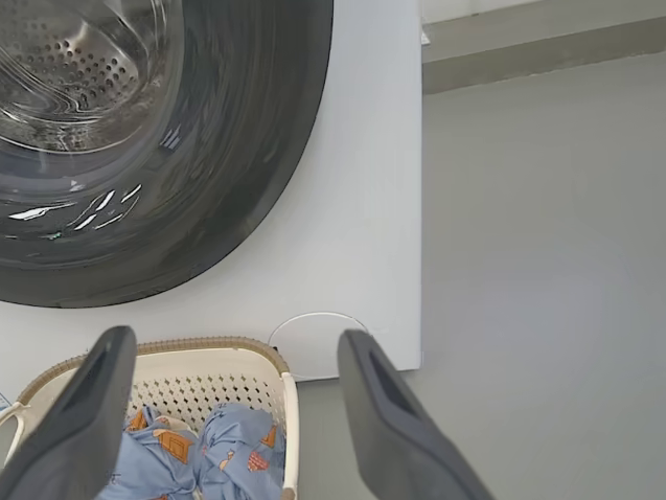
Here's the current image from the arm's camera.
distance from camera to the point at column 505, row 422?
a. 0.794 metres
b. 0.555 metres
b
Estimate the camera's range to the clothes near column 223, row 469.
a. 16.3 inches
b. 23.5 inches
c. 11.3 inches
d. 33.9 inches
a
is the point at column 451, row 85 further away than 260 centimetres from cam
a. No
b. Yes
a
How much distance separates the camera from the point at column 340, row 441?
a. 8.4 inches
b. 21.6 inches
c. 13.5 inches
b
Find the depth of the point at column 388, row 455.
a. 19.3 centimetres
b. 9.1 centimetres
b
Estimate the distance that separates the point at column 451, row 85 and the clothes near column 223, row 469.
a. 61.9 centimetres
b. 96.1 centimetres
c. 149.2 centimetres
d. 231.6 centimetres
b
